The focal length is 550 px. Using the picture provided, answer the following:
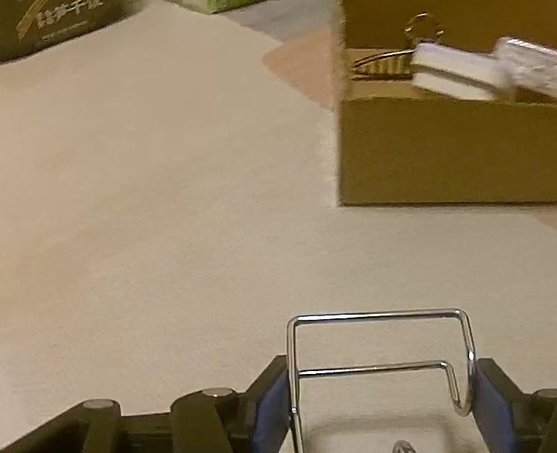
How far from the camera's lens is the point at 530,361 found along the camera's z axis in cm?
20.8

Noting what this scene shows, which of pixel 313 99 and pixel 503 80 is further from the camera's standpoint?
pixel 313 99

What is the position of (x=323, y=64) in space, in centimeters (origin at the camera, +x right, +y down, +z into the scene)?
(3.3, -13.0, 42.6)

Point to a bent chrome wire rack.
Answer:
(379, 316)

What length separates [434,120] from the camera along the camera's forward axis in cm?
25.1

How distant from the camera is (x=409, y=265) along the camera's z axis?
0.841 ft

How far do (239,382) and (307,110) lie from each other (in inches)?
8.47

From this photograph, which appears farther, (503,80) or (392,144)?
(503,80)

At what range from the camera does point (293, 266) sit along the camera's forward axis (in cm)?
26.2

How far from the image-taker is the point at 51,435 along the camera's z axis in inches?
3.38

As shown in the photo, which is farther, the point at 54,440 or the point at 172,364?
the point at 172,364

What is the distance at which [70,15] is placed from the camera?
516 millimetres

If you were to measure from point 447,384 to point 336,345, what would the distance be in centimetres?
4.9

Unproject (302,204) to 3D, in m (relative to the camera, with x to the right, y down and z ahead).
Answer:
(0.013, -0.012, 0.296)

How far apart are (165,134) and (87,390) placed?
0.19 metres

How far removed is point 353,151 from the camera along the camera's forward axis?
268 mm

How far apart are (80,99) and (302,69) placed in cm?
18.1

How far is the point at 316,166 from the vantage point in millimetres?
323
